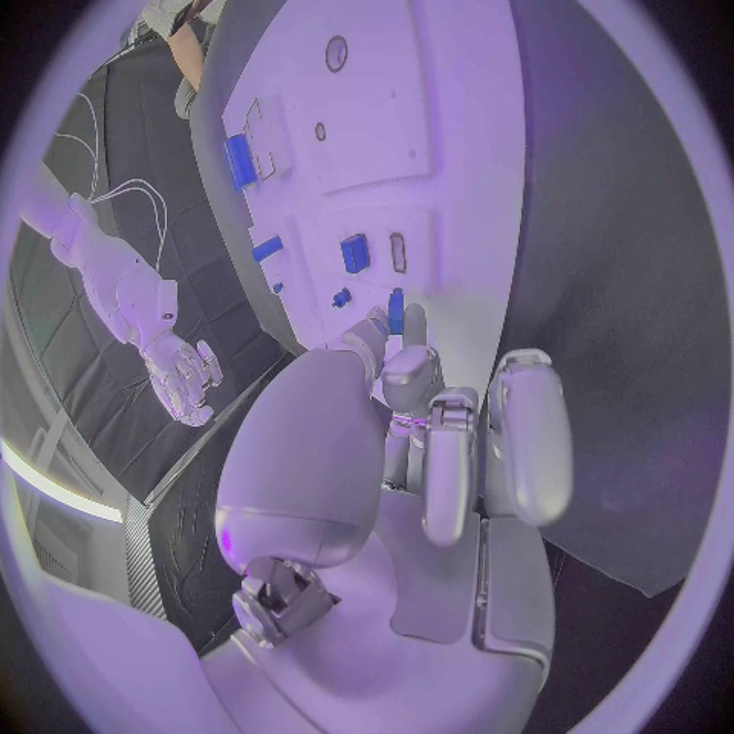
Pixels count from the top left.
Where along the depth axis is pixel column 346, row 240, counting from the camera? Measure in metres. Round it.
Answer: about 0.14 metres
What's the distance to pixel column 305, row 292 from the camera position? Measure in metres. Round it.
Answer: about 0.26 metres
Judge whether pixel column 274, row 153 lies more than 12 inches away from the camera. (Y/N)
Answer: N
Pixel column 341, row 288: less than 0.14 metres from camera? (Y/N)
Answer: N
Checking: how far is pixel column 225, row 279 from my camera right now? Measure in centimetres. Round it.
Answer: about 95 centimetres
